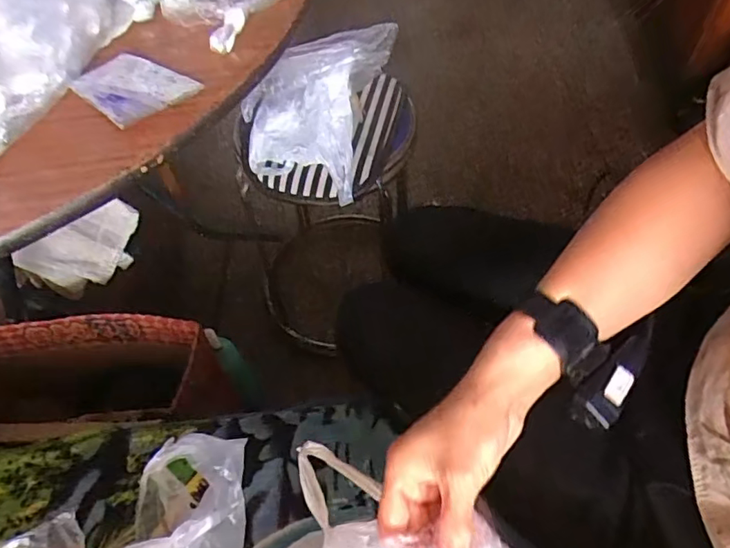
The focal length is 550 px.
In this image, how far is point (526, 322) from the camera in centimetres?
38.4

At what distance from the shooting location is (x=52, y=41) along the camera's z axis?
0.413 m

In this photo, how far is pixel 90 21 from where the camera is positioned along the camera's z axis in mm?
449

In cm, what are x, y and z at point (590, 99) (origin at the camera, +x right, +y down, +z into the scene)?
(63.6, -49.0, 153.8)

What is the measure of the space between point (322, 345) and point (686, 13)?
127.8 centimetres

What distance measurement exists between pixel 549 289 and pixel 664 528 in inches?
7.85

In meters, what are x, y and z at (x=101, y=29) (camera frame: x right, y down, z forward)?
(-0.227, -0.210, 0.470)

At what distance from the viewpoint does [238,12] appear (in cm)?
46.4

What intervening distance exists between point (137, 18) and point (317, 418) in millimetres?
447

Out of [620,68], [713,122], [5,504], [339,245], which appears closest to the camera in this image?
[713,122]

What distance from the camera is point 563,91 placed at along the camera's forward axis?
1.516 meters

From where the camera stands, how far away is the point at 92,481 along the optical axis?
0.552 metres

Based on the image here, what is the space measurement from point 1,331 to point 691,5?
5.566ft

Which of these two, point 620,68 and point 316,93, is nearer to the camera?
point 316,93

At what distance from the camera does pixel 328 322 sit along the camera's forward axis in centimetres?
120.5

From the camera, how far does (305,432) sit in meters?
0.594

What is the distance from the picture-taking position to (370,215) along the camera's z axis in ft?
4.224

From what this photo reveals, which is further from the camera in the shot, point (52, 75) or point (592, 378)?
point (52, 75)

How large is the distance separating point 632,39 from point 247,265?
1.233 metres

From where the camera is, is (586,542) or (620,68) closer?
(586,542)

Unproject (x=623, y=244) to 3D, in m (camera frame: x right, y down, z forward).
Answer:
(0.181, -0.021, 0.381)

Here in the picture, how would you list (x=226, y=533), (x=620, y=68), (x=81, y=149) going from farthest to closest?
1. (x=620, y=68)
2. (x=226, y=533)
3. (x=81, y=149)

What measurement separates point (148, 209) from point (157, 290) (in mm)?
206
